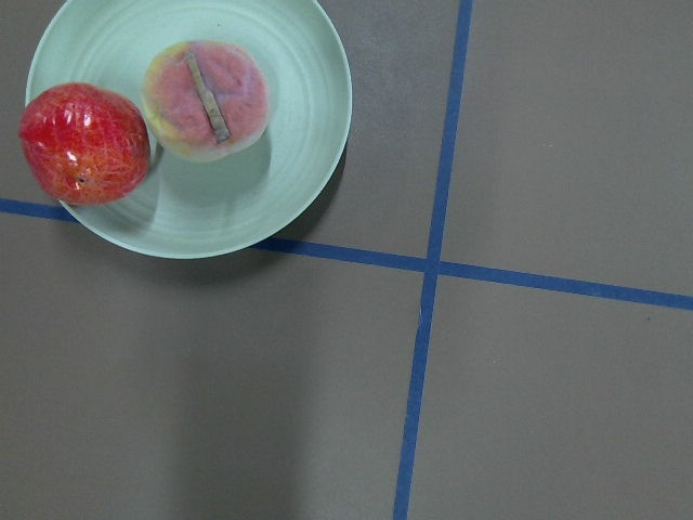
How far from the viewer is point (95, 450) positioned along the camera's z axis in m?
0.36

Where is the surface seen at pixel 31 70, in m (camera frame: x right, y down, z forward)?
(-0.219, -0.130, 0.345)

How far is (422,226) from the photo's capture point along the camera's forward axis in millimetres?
376

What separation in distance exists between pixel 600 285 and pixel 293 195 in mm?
239

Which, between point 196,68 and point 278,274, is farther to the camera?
point 278,274

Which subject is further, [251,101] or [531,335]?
[531,335]

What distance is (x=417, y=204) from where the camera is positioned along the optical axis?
14.86 inches

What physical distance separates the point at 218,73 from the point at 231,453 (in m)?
0.26

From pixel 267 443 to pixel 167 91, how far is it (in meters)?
0.25

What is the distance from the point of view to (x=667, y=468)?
1.199 feet

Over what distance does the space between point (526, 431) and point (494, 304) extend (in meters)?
0.10

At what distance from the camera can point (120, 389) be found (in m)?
0.36

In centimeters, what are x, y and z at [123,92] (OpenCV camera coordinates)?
(-16.5, -12.3, 37.0)

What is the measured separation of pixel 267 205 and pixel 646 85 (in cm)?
30.9

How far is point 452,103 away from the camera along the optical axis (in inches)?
15.14

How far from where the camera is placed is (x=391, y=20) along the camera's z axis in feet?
1.28

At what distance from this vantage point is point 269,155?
1.222 ft

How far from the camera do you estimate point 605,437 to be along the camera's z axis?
0.37m

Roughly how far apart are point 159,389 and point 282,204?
0.528ft

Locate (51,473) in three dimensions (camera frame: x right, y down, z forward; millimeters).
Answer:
(-211, 154, 355)
